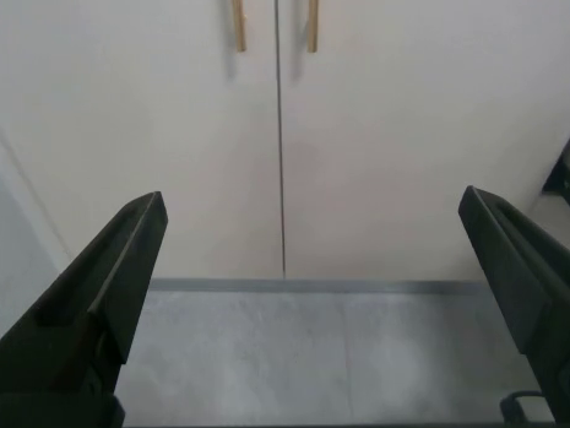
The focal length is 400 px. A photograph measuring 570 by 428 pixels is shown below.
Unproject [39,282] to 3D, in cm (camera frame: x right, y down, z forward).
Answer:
(-43.8, 12.3, 70.7)

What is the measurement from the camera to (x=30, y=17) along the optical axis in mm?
446

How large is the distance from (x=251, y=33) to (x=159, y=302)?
647 millimetres

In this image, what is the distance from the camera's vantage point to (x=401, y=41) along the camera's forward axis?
1.523 feet

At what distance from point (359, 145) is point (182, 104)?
248mm

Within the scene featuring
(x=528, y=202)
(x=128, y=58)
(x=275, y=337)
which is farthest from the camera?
(x=275, y=337)

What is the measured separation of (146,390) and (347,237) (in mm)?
472

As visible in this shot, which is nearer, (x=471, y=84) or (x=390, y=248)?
(x=471, y=84)

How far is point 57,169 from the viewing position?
0.60 m

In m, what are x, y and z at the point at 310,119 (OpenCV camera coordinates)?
(0.034, -0.127, 0.537)

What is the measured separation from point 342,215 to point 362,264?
0.467ft

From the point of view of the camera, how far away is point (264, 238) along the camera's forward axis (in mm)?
705

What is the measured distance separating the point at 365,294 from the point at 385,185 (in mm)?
375

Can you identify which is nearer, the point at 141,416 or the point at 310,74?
the point at 310,74

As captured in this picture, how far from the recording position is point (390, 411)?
0.71m

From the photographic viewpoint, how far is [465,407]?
716 mm

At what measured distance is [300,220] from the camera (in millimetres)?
672

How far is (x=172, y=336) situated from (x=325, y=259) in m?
0.37

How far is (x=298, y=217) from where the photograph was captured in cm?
67.0

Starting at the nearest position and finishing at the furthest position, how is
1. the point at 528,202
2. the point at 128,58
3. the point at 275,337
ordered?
1. the point at 128,58
2. the point at 528,202
3. the point at 275,337

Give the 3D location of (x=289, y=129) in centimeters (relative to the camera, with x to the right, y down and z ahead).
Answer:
(0.7, -11.6, 54.8)

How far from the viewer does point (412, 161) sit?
0.59 metres
